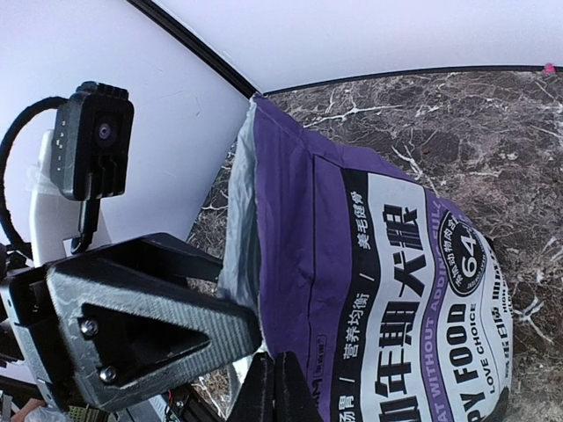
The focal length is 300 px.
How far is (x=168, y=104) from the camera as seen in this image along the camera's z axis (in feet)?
2.293

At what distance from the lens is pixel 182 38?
674 millimetres

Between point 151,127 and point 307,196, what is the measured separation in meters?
0.659

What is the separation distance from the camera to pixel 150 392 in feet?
0.306

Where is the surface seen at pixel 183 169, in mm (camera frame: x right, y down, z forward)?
(-233, -110, 751)

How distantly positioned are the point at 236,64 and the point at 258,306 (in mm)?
789

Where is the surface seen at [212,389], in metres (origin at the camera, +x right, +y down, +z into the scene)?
(-0.111, 0.323, 0.474)

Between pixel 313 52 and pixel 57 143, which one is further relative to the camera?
pixel 313 52

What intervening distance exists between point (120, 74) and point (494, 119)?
2.496 feet

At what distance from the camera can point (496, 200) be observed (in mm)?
310

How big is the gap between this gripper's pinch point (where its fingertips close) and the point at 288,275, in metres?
0.037

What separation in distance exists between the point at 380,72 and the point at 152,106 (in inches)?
21.05

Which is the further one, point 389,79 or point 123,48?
point 123,48

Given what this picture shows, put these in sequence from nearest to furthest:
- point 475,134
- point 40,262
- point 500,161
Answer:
1. point 40,262
2. point 500,161
3. point 475,134

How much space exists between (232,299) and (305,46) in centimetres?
62.6

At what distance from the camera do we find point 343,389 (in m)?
0.123

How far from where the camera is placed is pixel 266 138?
0.124 m

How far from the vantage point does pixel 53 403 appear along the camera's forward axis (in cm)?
8.7

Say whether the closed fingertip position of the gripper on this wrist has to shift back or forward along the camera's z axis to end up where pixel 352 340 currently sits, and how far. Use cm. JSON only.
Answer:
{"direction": "forward", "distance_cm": 4.1}

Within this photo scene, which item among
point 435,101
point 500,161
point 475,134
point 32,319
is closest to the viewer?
point 32,319

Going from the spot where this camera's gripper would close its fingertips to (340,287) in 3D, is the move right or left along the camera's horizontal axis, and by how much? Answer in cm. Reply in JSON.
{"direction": "right", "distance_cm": 3.1}

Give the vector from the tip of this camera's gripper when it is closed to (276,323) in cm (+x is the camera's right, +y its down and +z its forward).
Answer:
(0.1, -1.1, 1.2)

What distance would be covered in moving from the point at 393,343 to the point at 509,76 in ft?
1.533

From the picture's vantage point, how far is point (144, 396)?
93mm

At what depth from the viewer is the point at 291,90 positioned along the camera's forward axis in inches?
29.28

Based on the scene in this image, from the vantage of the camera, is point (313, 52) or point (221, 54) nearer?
point (313, 52)

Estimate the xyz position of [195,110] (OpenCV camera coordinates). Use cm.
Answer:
(-20.6, -26.8, 75.1)
